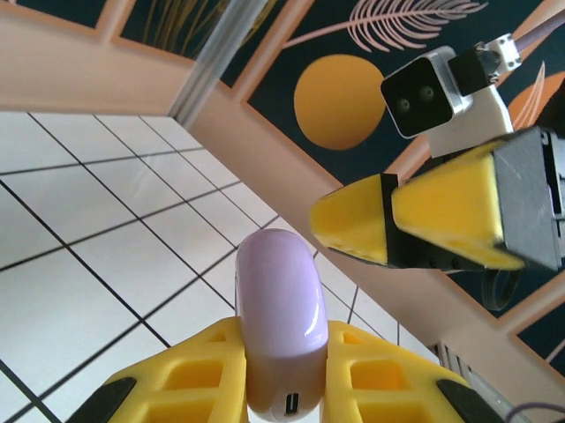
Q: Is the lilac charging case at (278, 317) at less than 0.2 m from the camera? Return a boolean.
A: true
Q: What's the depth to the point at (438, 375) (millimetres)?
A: Estimated at 65 mm.
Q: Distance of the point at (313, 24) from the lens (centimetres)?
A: 64.8 cm.
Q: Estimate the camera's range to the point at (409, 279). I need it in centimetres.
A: About 69.8 cm.
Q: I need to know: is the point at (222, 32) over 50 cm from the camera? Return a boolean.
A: true
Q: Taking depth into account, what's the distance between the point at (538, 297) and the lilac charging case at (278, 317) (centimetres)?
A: 74.3 cm or so.
